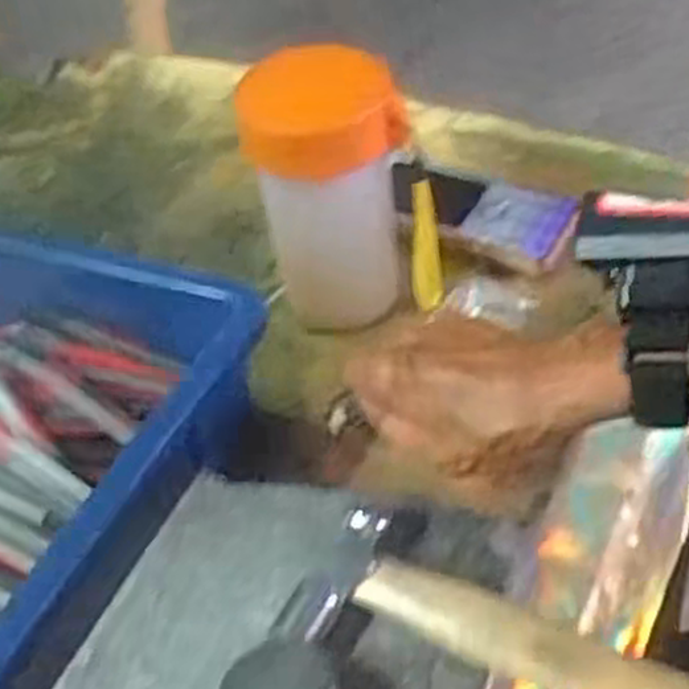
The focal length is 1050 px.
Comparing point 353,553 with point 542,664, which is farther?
point 353,553

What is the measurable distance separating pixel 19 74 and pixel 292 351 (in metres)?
0.334

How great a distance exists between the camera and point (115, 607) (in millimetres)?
375

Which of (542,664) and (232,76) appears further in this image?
(232,76)

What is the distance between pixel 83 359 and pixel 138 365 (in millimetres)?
25

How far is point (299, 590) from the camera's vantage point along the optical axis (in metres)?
0.356

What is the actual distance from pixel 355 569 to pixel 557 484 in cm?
13.2

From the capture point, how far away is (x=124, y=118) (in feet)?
2.344

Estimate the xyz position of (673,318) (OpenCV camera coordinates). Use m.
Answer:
(0.120, -0.010, 0.380)

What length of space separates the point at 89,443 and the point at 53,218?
222 millimetres

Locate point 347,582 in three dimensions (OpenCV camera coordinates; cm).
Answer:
(0.1, 8.0, 35.9)

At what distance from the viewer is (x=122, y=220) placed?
628mm

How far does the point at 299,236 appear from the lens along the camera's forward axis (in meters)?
0.543

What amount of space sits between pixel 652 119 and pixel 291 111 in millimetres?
1221

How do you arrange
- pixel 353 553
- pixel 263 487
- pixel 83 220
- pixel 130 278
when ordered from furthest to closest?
1. pixel 83 220
2. pixel 130 278
3. pixel 263 487
4. pixel 353 553

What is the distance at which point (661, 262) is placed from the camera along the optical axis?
1.240ft

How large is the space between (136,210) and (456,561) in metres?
0.342

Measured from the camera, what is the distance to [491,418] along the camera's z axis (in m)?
0.414

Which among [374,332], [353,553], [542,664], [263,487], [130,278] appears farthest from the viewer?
[374,332]

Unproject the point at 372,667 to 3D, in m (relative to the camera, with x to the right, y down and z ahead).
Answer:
(0.009, 0.105, 0.349)

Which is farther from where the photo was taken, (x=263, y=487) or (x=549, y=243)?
(x=549, y=243)

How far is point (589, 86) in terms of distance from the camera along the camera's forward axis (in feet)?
5.150

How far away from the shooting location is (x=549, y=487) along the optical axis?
458 millimetres
